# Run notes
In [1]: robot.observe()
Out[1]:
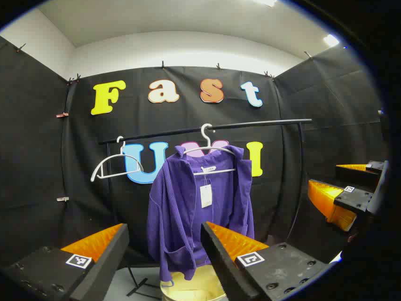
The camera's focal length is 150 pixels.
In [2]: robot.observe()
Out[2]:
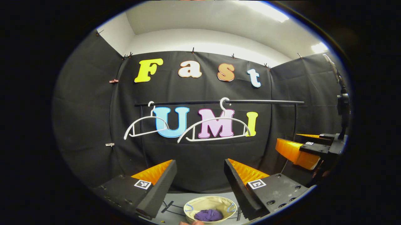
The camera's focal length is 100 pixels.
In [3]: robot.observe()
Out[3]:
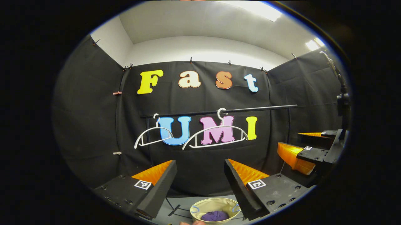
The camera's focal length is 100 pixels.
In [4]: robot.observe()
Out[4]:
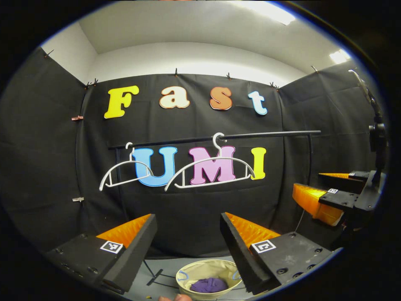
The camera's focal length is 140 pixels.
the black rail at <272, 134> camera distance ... 0.404 meters
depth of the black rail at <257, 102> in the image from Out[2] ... 0.369 meters
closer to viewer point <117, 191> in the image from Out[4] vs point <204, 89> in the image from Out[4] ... point <117, 191> in the image from Out[4]
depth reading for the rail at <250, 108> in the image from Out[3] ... 0.421 meters
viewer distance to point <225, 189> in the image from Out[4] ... 0.909 meters
